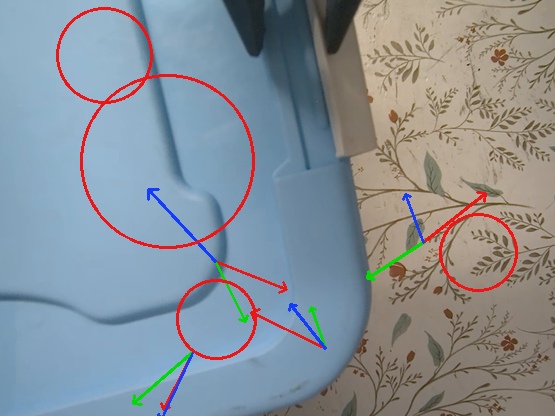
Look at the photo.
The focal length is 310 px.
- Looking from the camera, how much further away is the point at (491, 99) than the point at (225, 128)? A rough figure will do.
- about 17 cm
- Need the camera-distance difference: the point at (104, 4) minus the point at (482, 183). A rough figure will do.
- about -17 cm
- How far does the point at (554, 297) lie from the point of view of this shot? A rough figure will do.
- about 28 cm
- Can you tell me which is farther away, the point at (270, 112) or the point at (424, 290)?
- the point at (424, 290)
